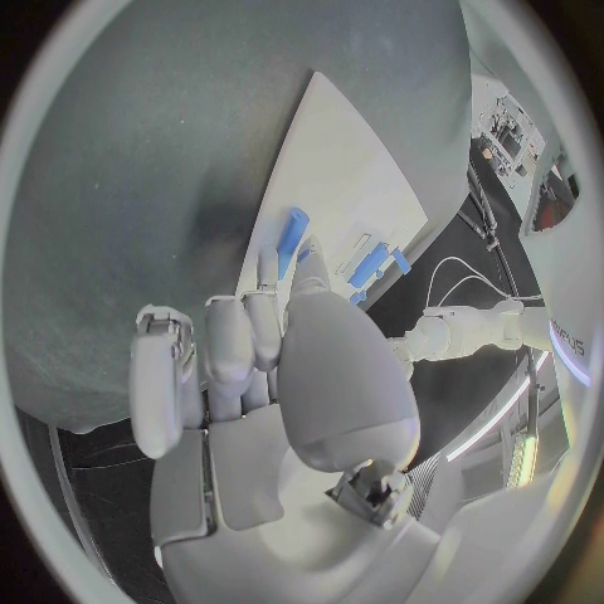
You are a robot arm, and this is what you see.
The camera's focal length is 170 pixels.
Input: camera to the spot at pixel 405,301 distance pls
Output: About 69.5 cm.
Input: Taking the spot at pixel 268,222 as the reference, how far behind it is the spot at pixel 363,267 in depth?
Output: About 10.1 cm.
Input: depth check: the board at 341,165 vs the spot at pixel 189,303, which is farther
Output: The spot at pixel 189,303.
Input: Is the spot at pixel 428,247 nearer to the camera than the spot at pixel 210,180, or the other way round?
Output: The spot at pixel 210,180.
